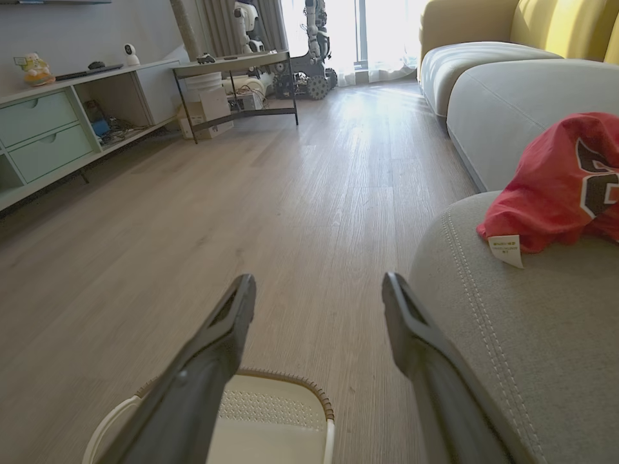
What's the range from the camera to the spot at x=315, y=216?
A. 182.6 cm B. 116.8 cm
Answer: B. 116.8 cm
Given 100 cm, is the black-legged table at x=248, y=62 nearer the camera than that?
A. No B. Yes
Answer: A. No
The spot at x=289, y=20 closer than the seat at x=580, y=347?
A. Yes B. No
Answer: B. No
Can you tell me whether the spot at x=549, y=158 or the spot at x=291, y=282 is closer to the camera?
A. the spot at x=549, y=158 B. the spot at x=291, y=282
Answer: A. the spot at x=549, y=158
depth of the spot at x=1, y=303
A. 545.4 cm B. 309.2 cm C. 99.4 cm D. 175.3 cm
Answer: C. 99.4 cm
